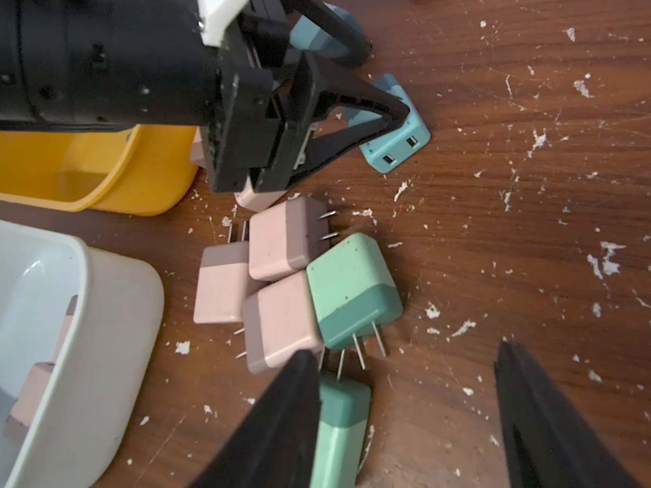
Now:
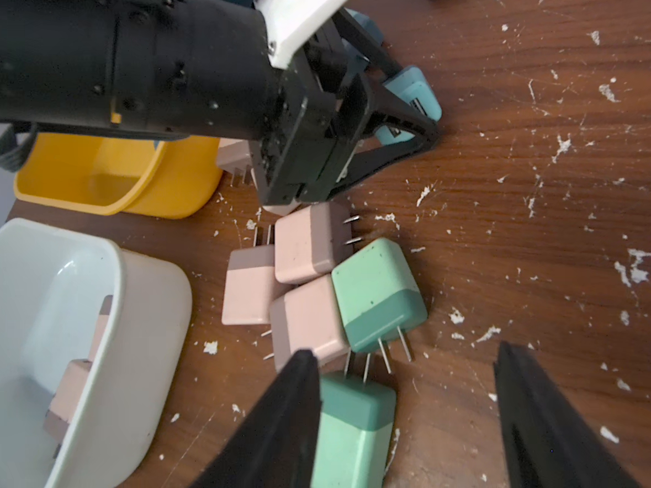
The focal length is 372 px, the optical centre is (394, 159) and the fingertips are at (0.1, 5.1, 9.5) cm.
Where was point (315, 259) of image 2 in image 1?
[290, 255]
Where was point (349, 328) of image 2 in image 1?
[323, 324]
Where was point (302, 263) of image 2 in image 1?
[277, 259]
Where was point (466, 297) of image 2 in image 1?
[442, 291]
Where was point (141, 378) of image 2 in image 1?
[108, 380]
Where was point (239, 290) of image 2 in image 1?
[212, 287]
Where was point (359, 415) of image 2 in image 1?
[332, 412]
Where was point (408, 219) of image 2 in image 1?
[385, 215]
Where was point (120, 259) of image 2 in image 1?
[86, 257]
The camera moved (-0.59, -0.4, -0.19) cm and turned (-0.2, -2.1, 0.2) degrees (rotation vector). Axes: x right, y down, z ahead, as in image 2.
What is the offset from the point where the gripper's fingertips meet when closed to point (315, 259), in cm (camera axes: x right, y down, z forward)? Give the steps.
In image 1: (290, 255)
Lens distortion: small
Corrected for the turn = (290, 255) rotated by (0.2, 2.1, -0.2) degrees = (305, 253)
Parallax in x = 305 - 315 = -10 px
Pixels from centre = 305 - 394 = -89 px
Depth = (focal length * move right - pixels from centre * move ahead) / parallax = (372 * (-0.59) - (-89) * (-0.19)) / (-10) = (-219.48 - 16.91) / (-10) = -236.39 / (-10) = 23.6 cm
Right of the camera ≈ -5.0 cm
Down from the camera ≈ 6.0 cm
Offset = (right, down, depth) - fingertips = (-5.0, 6.0, 23.6) - (0.1, 5.1, 9.5) = (-5.1, 0.9, 14.1) cm
Would the fingertips close on that exact spot? no
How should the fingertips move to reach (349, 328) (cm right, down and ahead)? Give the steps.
In image 1: (323, 324)
Lens distortion: small, but non-square pixels can throw off triangulation
Depth ≈ 20.7 cm
Right of the camera ≈ -2.5 cm
Down from the camera ≈ 8.8 cm
Offset = (right, down, depth) - fingertips = (-2.5, 8.8, 20.7) - (0.1, 5.1, 9.5) = (-2.6, 3.7, 11.2) cm
Would the fingertips close on that exact spot? no
